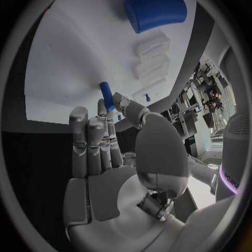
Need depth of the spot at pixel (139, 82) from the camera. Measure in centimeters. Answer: 16.6
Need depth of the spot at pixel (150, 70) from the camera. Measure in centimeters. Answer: 13.6
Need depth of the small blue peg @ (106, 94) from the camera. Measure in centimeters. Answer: 11.7
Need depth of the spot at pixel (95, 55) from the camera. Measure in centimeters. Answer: 7.4
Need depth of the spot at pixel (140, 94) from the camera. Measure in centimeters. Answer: 21.0
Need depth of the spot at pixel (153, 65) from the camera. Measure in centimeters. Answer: 12.5
